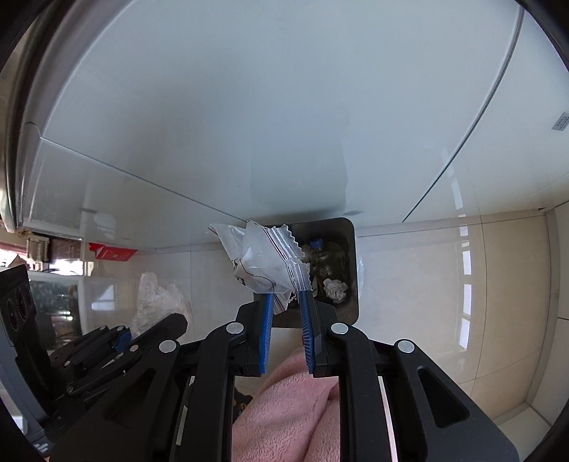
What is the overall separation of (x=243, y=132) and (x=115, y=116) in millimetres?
108

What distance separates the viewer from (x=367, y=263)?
644 millimetres

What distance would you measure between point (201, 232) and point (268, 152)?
0.456 meters

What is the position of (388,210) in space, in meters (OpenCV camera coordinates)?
(0.223, -0.050, 0.430)

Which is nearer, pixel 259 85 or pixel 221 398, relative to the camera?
pixel 221 398

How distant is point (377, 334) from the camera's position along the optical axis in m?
0.598

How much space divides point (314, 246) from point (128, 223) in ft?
1.510

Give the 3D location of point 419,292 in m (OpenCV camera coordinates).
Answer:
(0.423, 0.184, 0.571)

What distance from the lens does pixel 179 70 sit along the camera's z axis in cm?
8.9

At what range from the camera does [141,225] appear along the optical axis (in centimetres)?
47.1

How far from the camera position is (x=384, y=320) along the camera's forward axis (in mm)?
598

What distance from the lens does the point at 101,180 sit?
204 millimetres

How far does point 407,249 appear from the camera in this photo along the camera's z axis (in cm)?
60.3

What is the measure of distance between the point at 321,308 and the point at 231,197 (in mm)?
259

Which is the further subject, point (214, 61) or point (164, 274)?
point (164, 274)

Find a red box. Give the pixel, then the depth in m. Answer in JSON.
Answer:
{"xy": [114, 252], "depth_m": 0.961}

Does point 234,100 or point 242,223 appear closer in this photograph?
point 234,100

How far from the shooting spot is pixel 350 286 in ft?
1.462
